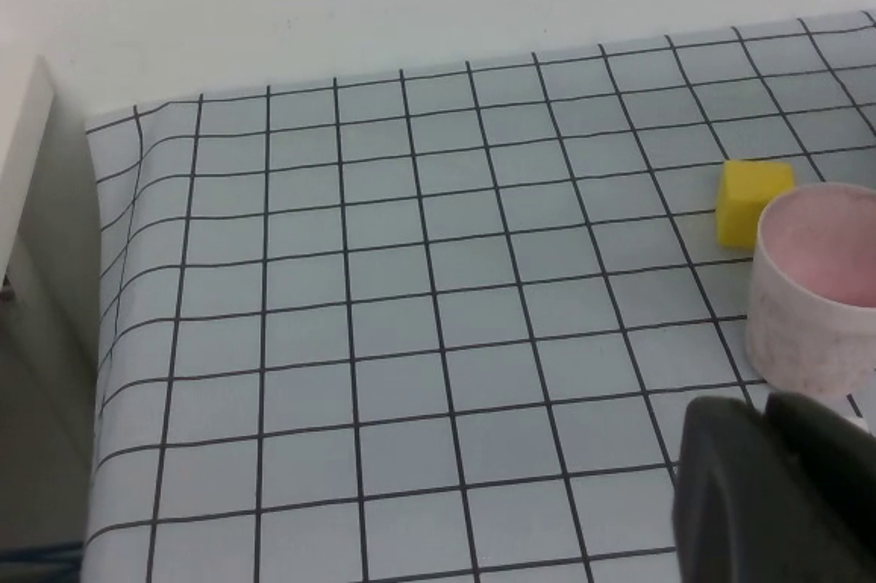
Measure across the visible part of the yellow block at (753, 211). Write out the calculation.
True size ≈ 5.3 cm
Endpoints: (752, 248), (756, 162)
Size in pixels = √((756 - 752)² + (248 - 162)²) = 86 px
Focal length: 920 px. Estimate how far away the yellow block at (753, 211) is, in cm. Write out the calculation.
Depth = focal length · true size / size in pixels = 920 · 5.3 / 86 = 56.7 cm
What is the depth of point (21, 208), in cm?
61.9
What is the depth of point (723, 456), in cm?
9.8
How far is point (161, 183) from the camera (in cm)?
65.9
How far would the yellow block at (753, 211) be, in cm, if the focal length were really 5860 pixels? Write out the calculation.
Depth = focal length · true size / size in pixels = 5860 · 5.3 / 86 = 361.1 cm
